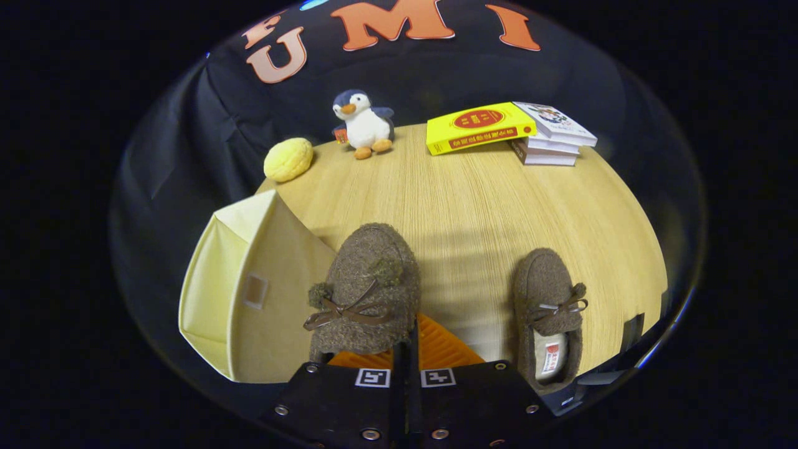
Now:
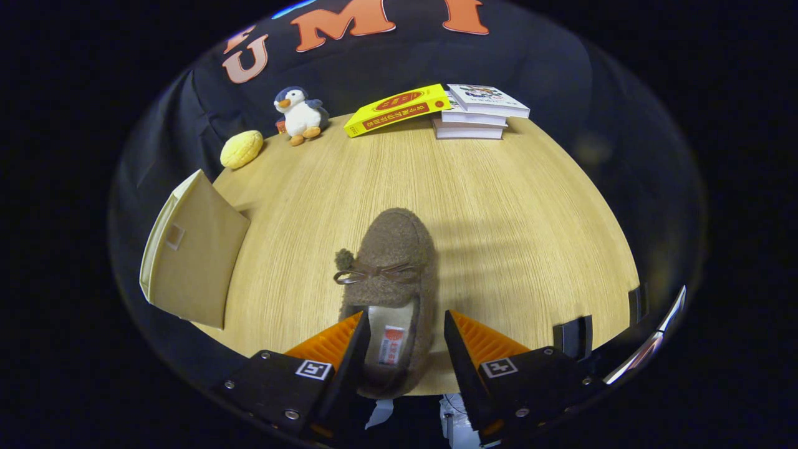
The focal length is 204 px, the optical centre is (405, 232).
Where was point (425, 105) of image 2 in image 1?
[514, 129]
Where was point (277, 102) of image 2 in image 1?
[338, 107]
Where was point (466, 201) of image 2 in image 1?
[570, 232]
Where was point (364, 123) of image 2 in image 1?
[450, 142]
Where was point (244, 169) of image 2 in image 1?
[295, 183]
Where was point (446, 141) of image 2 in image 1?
[533, 167]
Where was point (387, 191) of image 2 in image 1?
[504, 224]
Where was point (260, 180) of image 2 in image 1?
[328, 199]
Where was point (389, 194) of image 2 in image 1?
[509, 228]
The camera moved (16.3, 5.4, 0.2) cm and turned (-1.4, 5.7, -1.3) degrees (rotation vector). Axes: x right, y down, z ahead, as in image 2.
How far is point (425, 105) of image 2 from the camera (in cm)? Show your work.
Same point in image 1: (514, 129)
Lens distortion: too large to triangulate
Estimated depth ~ 35.8 cm
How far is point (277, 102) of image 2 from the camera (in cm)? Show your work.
Same point in image 1: (338, 107)
Lens distortion: too large to triangulate
Estimated depth ~ 37.7 cm
